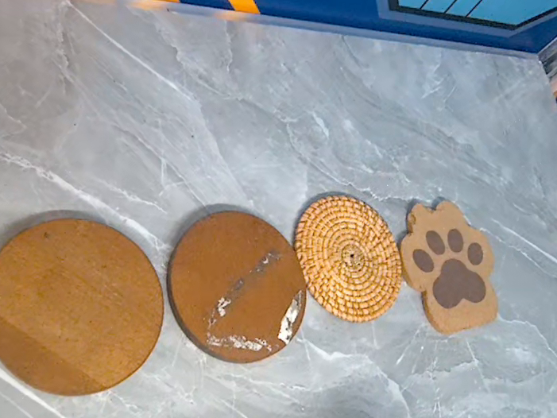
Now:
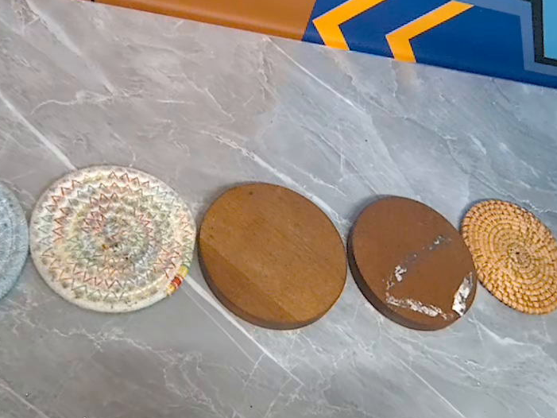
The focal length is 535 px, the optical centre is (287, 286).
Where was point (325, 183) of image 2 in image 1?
[142, 200]
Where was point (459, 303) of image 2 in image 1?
[286, 330]
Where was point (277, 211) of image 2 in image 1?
[80, 253]
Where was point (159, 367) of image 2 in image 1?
out of view
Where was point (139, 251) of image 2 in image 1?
out of view
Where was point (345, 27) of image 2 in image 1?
out of view
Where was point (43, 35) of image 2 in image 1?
out of view
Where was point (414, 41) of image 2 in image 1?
out of view
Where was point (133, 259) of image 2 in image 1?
out of view
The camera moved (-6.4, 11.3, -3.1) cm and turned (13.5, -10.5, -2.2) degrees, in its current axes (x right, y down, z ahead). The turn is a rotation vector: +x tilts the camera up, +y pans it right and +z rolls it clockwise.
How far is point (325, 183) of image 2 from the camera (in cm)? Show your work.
Match in image 1: (142, 200)
Lens distortion: small, but non-square pixels can throw off triangulation
Depth ≈ 44.2 cm
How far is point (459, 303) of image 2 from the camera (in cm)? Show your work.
Match in image 1: (286, 330)
Lens distortion: small
With the camera's turn undone = (286, 330) rotated by (-13.5, 10.5, 2.2) degrees = (384, 466)
Parallax in y = 466 - 303 = 163 px
Pixels from centre = 466 - 286 = 180 px
Depth = (focal length × move down - pixels from centre × move ahead) / parallax = (535 × 11.3 - 180 × (-3.1)) / 163 = (6045.5 - (-558)) / 163 = 6603.5 / 163 = 40.5 cm
